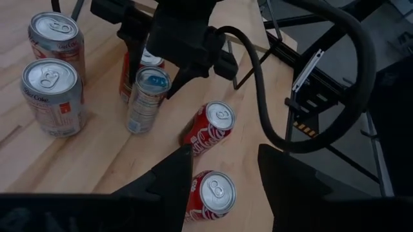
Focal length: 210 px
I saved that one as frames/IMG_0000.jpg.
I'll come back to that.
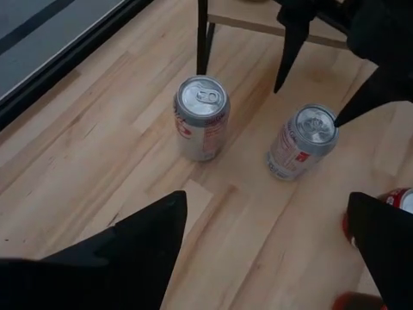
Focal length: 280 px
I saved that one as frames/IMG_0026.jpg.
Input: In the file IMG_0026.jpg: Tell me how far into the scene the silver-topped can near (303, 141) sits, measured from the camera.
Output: approximately 308 mm
